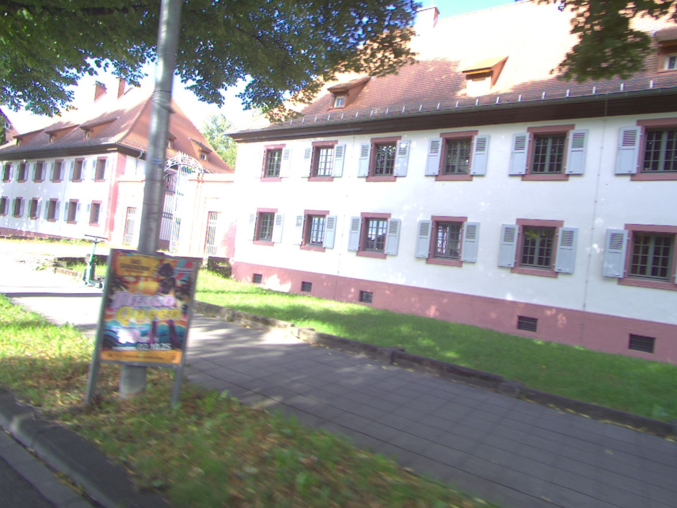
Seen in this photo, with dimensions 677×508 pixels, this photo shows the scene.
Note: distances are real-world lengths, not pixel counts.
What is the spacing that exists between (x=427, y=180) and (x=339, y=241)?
4.46m

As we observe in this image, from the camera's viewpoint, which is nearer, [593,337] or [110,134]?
[593,337]

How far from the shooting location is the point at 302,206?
19.1 metres

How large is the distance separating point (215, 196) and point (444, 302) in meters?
14.0

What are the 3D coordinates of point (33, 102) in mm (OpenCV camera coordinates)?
(-9355, -4455, 13393)

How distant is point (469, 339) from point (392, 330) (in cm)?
177

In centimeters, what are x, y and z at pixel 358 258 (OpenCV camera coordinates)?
(82, 19, 1716)

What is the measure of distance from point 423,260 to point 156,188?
12.8 meters

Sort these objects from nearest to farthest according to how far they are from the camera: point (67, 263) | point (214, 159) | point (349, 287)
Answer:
point (67, 263), point (349, 287), point (214, 159)

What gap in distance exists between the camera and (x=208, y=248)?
23427 mm

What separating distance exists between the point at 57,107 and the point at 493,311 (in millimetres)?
15336

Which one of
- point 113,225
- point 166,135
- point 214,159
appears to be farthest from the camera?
point 214,159

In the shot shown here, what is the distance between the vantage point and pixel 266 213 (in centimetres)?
2080

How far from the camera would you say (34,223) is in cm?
3487

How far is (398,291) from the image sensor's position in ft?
52.3

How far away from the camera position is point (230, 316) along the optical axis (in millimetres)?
8079

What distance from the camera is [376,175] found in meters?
17.2

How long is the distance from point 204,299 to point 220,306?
68.2 inches

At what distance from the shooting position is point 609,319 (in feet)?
39.2

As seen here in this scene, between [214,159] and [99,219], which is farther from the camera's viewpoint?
[214,159]

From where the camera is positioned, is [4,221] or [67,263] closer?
[67,263]

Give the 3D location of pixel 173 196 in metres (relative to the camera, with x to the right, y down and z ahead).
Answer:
(-12.26, -4.10, 31.80)

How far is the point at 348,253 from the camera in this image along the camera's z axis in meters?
17.4
